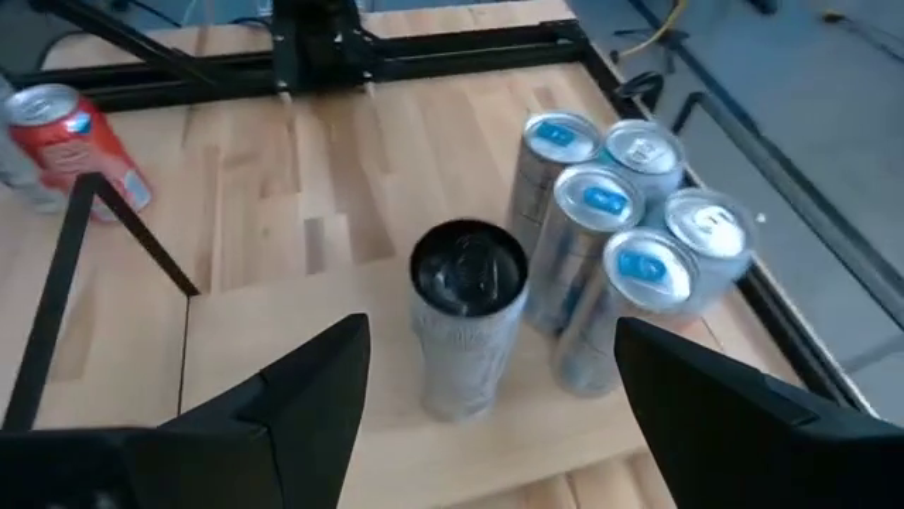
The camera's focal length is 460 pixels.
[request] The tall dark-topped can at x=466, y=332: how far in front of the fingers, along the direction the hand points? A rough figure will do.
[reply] 0.08 meters
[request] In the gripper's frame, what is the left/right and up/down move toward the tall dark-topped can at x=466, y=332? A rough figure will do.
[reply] left: 0.01 meters, down: 0.05 meters
